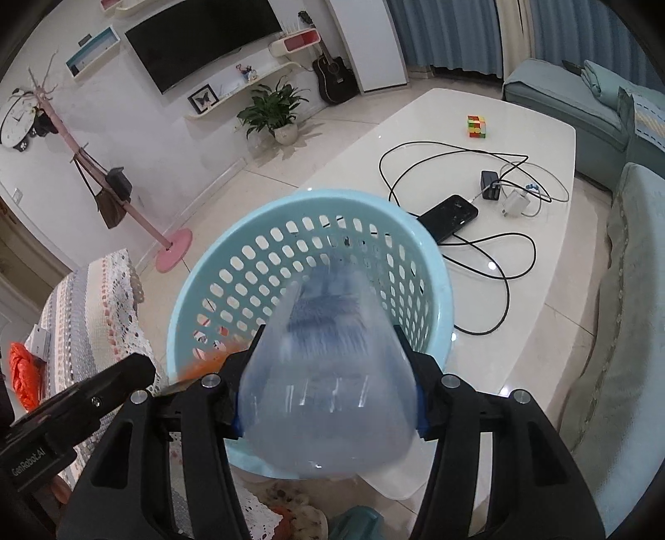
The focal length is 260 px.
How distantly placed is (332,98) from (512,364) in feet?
7.952

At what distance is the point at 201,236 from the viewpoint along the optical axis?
1.534 meters

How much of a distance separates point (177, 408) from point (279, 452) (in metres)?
0.036

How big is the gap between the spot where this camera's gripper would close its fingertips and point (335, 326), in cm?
4.7

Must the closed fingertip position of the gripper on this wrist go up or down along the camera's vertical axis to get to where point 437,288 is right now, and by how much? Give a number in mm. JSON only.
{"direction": "up", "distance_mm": 24}

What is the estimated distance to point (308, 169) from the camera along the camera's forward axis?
152.1cm

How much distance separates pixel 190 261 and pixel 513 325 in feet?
5.315

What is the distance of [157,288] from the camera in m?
1.436

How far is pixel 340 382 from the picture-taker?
69mm

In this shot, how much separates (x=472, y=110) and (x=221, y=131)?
5.508 feet

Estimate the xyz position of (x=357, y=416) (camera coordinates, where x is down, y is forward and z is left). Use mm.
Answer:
(41, 64, -7)

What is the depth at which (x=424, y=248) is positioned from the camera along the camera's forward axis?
187mm

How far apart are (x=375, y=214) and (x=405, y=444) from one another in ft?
0.667

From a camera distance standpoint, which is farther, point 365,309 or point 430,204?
point 430,204

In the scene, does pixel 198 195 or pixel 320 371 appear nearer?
pixel 320 371

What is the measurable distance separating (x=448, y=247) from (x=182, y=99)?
188.3cm

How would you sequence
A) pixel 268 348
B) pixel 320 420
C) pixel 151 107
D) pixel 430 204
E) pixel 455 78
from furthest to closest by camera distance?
pixel 455 78
pixel 151 107
pixel 430 204
pixel 268 348
pixel 320 420

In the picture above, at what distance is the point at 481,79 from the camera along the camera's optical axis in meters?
1.605

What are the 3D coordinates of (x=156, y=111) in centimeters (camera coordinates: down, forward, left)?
(-107.3, 117.7, 118.8)

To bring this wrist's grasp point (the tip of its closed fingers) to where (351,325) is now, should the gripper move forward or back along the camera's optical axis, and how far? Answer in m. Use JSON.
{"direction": "back", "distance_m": 0.043}

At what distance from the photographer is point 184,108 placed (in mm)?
1305

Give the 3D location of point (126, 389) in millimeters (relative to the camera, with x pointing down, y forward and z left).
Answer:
(59, 86, 102)

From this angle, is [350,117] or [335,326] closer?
[335,326]

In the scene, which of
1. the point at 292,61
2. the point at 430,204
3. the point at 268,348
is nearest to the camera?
the point at 268,348

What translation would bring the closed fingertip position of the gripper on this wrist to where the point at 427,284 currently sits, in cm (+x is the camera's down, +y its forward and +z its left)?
(-2.6, 5.3, -6.9)

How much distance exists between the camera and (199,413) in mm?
59

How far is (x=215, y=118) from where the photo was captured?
4.961 feet
